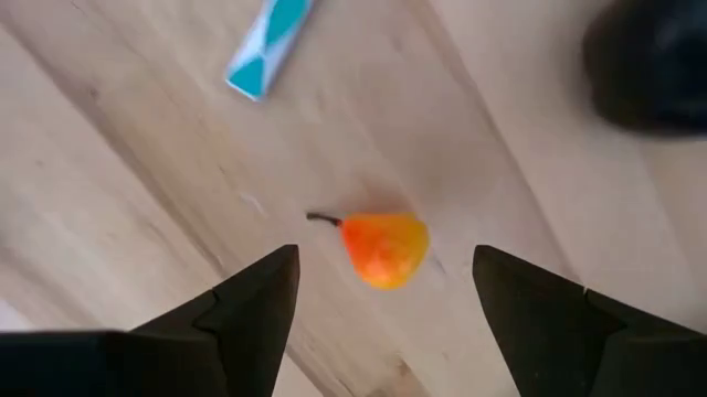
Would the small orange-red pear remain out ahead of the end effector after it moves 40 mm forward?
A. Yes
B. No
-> B
